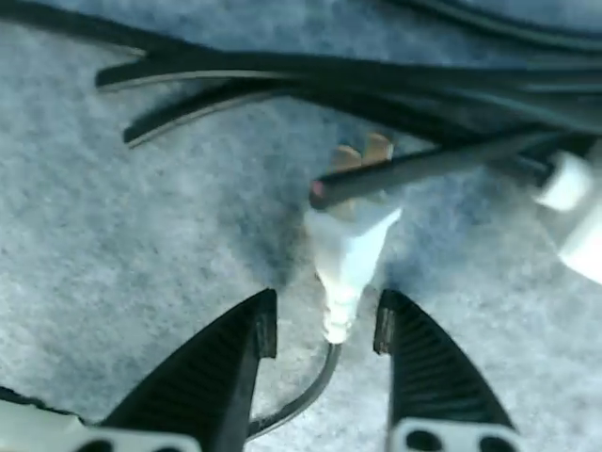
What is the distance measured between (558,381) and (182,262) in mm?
123

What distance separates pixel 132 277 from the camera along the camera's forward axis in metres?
0.127

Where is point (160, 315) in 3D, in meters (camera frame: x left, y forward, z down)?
(0.047, 0.133, 0.028)

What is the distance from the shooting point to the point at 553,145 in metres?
0.096

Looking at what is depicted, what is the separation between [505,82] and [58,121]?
104 millimetres

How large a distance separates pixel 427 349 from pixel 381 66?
6.5 centimetres

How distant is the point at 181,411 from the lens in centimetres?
8.3

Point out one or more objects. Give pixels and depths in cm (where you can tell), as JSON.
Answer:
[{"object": "black cable", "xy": [442, 161]}, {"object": "white two-prong plug", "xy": [348, 250], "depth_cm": 10.4}]

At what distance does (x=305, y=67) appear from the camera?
0.091 meters

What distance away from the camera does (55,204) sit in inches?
4.59

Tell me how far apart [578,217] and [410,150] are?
0.128 feet

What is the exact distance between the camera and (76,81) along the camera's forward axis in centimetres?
10.0

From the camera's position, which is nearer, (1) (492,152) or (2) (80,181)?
(1) (492,152)

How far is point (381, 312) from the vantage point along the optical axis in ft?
0.394

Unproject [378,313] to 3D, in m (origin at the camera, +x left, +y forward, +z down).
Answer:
(-0.020, 0.122, 0.025)

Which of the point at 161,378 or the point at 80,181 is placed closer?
the point at 161,378

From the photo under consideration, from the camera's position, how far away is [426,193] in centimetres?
10.8
